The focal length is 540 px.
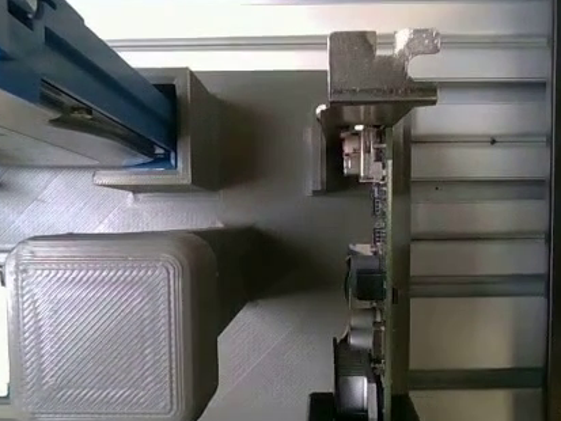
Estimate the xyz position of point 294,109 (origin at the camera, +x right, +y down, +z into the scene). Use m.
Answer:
(0.006, -0.040, 0.218)

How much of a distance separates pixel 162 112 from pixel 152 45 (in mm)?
69

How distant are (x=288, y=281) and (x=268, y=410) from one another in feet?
0.18

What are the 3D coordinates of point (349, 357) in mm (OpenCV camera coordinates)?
(19, 41, 144)

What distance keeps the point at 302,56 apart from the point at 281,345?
0.387 ft

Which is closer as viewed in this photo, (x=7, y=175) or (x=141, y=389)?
(x=141, y=389)

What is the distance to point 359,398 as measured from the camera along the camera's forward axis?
136mm

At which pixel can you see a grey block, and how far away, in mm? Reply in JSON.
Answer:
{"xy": [114, 323], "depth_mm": 76}

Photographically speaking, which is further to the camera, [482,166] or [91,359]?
[482,166]

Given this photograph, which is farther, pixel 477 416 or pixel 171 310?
pixel 477 416

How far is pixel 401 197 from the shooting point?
0.21 meters

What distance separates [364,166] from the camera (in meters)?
0.14

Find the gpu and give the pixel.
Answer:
[381,242]

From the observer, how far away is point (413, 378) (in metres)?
0.22

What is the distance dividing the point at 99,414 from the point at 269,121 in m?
0.16

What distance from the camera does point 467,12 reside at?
21.9 cm

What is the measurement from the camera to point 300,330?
0.21 m

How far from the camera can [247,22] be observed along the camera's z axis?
0.741 ft

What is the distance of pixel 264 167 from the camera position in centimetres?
21.8
